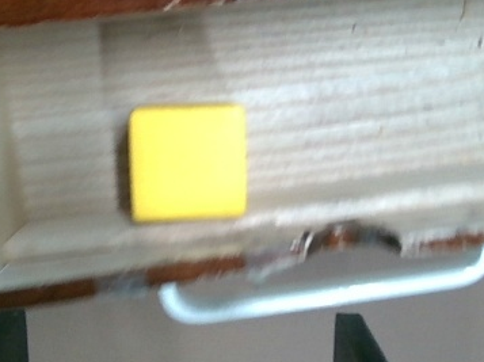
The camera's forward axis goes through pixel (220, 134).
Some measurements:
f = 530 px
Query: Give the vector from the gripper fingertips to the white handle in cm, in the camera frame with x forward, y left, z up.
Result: (10.5, -13.4, -0.9)
